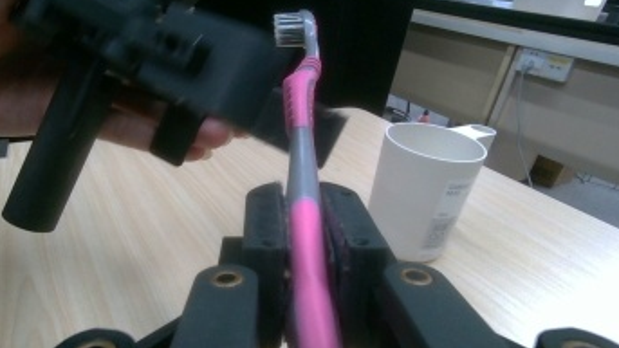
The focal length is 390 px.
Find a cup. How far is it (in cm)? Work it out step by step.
Pixel: (424, 190)
Endpoints: (376, 167), (464, 201)
Apparent size = √((464 - 376)² + (201 - 167)²) = 94 px
True size ≈ 6.8 cm
Distance = focal length · true size / apparent size = 390 · 6.8 / 94 = 28.2 cm
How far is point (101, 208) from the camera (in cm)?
34.5
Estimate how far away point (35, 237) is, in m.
0.302
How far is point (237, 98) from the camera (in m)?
0.106
